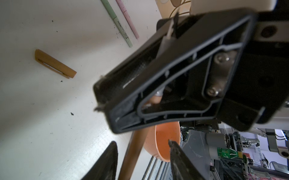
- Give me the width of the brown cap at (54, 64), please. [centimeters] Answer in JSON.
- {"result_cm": 1.8}
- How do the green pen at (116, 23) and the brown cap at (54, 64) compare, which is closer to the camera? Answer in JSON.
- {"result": "brown cap"}
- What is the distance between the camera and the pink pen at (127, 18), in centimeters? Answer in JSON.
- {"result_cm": 31.1}
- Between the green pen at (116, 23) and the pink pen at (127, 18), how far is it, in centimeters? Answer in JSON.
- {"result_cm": 5.5}
